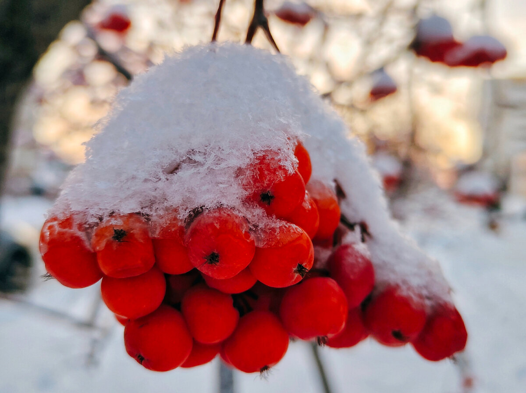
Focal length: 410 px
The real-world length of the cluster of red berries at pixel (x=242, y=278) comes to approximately 6 centimetres.
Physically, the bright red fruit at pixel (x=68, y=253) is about 1 centimetre in length.
